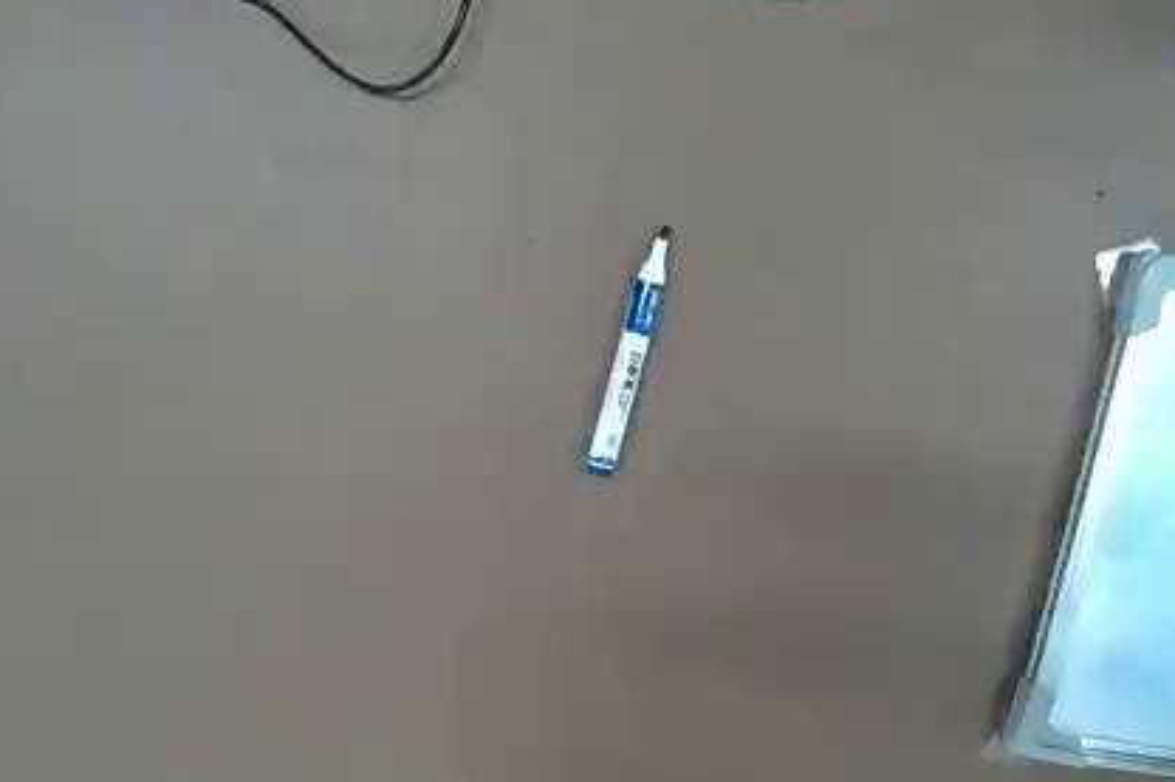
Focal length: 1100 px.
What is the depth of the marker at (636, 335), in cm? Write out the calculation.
Real span ≈ 13.6 cm
Endpoints: (599, 472), (666, 227)
Apparent span = √((666 - 599)² + (472 - 227)²) = 254 px
Distance from the camera = focal length × real span / apparent span = 1100 × 13.6 / 254 = 58.9 cm
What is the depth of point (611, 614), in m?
0.63
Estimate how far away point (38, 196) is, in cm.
57.1
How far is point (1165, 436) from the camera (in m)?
0.61
